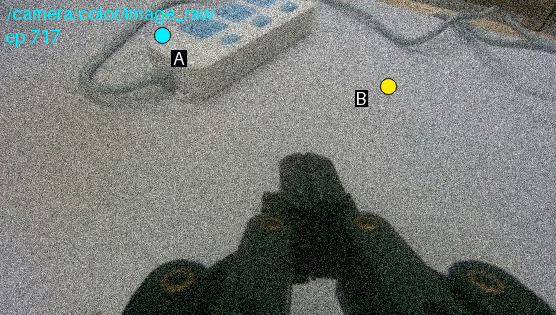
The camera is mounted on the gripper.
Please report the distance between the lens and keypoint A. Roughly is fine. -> 24 cm from the camera.
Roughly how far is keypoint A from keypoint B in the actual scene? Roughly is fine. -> About 20 cm.
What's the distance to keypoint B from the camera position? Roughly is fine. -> I'd estimate 25 cm.
